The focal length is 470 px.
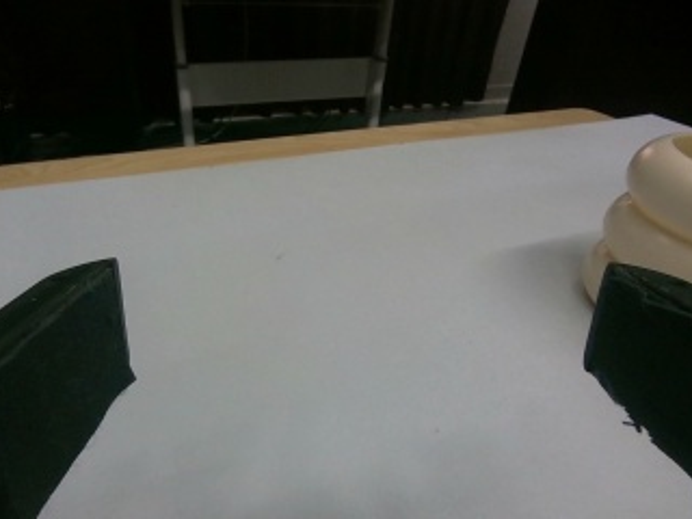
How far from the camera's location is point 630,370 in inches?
3.24

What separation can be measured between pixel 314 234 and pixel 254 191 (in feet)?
0.264

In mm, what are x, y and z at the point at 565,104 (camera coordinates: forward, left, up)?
(1291, -581, 412)

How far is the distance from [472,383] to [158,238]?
0.719 feet

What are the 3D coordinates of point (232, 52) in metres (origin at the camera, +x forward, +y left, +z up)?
(1.801, 0.444, 0.806)

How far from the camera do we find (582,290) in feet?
1.026

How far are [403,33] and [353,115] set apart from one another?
17.79 inches

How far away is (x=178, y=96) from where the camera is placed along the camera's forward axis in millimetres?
1625

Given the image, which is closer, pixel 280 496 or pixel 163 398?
pixel 280 496

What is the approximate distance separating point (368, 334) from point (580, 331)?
12.4cm

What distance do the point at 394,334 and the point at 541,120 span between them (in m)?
0.534

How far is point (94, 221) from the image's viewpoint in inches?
12.71

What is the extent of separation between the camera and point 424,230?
14.01 inches

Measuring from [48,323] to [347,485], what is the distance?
0.154 meters

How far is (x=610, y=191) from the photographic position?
44.5 centimetres

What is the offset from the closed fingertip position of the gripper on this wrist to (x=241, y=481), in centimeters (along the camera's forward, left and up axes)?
(7.0, 4.3, -8.1)

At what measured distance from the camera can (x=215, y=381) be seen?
0.728 ft

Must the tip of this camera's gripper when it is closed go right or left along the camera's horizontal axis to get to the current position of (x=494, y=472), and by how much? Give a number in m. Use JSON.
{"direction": "right", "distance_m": 0.060}

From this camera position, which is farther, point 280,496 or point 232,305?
point 232,305

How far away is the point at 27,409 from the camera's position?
0.059m

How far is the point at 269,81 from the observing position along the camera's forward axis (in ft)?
5.753

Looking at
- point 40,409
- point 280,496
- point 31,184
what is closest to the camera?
point 40,409

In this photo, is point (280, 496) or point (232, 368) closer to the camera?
point (280, 496)

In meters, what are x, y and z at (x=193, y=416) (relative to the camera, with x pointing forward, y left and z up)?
(0.205, 0.068, -0.070)

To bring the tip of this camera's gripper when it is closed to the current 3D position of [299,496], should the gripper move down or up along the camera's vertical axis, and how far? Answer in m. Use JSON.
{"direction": "down", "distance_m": 0.085}

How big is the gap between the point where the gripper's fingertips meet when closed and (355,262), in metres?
0.199

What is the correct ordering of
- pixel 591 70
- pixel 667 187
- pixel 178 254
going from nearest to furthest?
pixel 667 187
pixel 178 254
pixel 591 70
